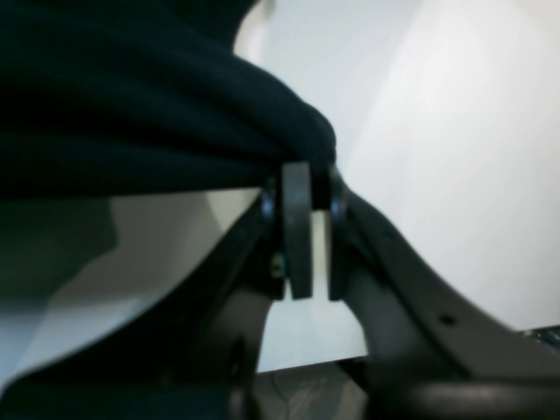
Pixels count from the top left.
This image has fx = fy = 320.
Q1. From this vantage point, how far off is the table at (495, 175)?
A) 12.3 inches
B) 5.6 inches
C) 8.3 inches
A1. A

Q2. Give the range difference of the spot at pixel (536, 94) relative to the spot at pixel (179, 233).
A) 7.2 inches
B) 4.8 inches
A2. B

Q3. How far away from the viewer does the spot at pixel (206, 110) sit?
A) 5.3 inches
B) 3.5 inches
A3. A

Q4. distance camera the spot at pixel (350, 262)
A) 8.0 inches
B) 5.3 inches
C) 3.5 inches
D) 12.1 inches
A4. C

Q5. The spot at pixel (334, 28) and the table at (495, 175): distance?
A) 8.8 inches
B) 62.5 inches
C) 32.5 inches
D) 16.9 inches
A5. A

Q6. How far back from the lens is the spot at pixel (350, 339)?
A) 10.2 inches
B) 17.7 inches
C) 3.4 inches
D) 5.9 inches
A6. A

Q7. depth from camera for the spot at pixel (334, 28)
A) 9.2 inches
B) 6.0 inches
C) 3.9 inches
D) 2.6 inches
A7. A

